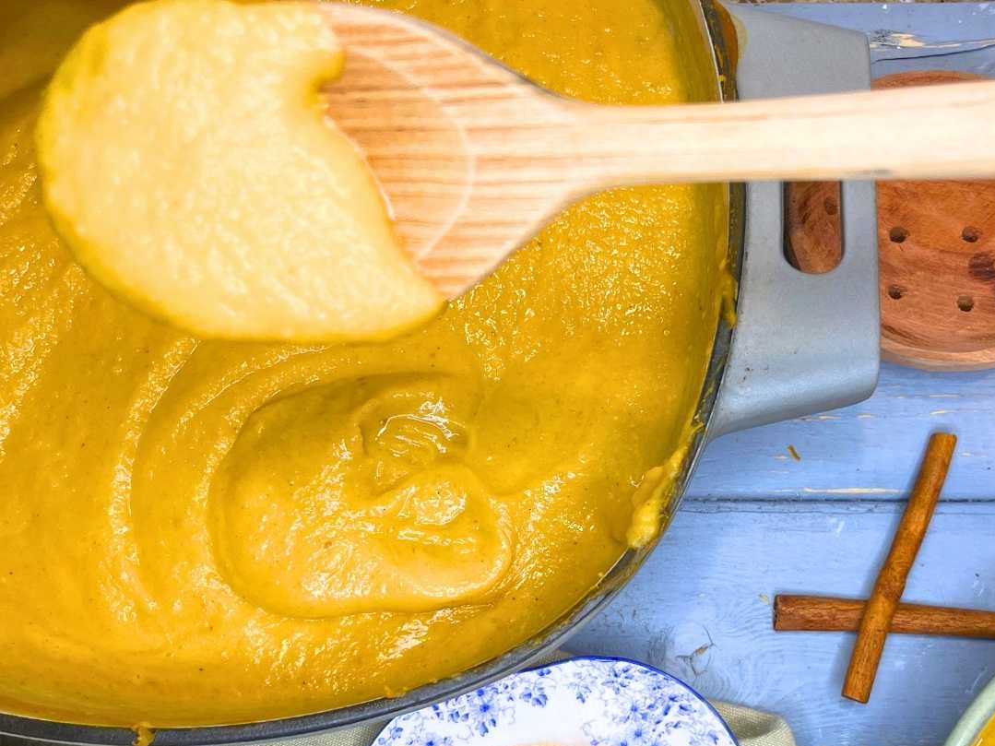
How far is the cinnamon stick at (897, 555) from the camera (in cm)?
58.4
